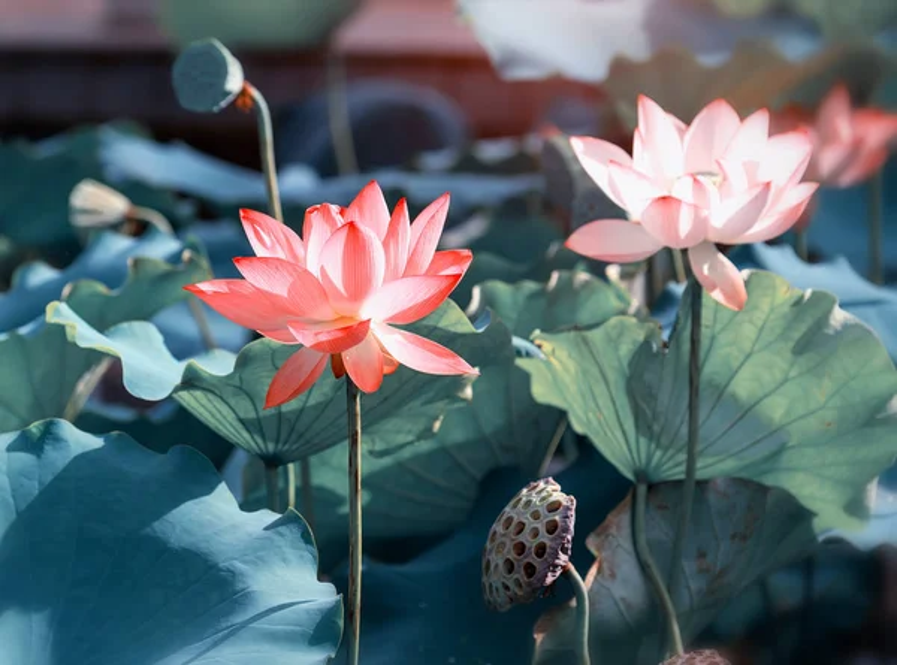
the lotus seed pod near x=528, y=546 depth	1.2 meters.
spatial distance the lotus seed pod near x=528, y=546 to the lotus stem near x=692, y=435	0.2 meters.
the lotus stem near x=692, y=435 depth from viewpoint	1.3 meters.
